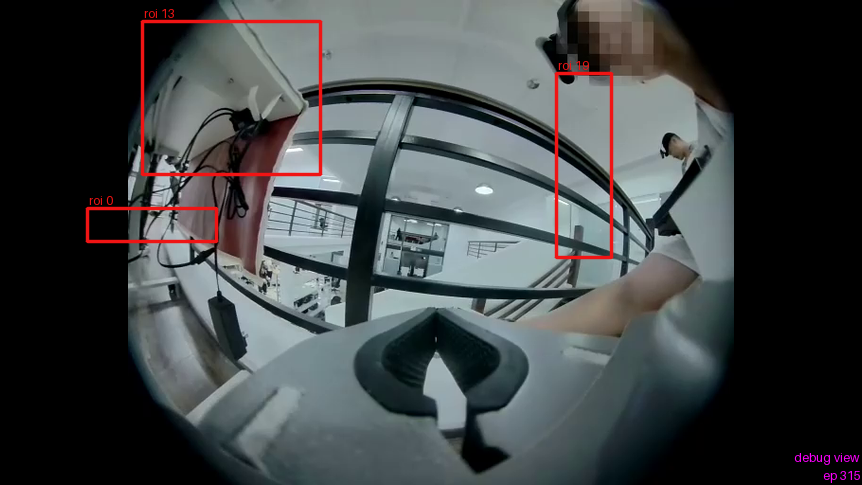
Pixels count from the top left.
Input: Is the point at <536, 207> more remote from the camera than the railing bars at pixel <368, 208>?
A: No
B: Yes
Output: B
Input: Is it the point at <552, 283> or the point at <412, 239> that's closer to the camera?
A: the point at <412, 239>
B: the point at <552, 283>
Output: B
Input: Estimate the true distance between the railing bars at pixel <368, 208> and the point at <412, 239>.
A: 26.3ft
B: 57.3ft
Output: A
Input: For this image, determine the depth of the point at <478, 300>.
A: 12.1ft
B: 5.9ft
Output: B
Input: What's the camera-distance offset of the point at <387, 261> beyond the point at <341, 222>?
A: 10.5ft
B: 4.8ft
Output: A
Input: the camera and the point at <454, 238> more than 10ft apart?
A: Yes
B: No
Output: A
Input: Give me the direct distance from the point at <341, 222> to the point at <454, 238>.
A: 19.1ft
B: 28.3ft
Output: A
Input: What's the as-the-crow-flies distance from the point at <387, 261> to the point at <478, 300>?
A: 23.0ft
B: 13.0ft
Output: A
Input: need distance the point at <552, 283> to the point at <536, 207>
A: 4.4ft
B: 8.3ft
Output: B
